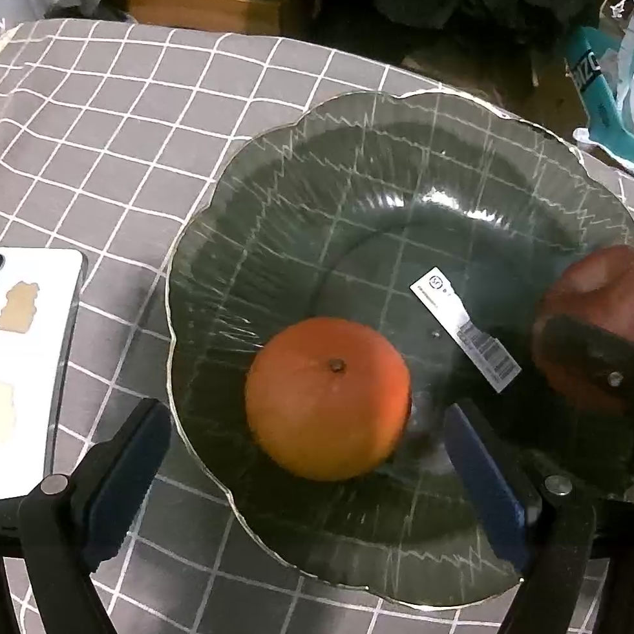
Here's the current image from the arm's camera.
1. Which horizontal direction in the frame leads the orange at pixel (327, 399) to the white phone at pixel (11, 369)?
Left
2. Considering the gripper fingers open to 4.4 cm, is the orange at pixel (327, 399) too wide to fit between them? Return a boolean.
True
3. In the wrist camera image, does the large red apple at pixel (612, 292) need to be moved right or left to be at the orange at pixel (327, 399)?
Left
